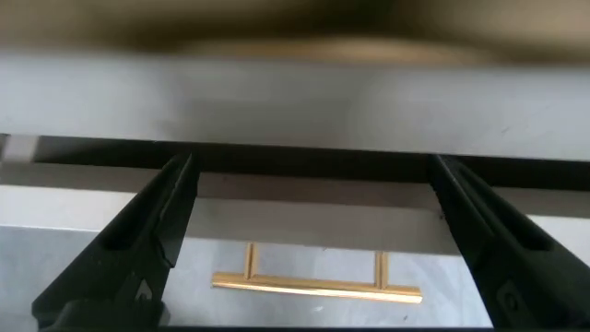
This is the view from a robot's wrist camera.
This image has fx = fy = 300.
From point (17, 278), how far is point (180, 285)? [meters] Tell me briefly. The distance separating point (17, 278) and point (180, 285) is roughly 0.375 meters.
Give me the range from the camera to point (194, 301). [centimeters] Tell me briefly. Point (194, 301) sits 61.7 centimeters from the camera.
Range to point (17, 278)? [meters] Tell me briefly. Point (17, 278) sits 0.658 meters from the camera.
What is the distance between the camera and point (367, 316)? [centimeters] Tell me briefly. Looking through the camera, point (367, 316) is about 58.4 centimeters away.
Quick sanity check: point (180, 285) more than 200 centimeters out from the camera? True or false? false
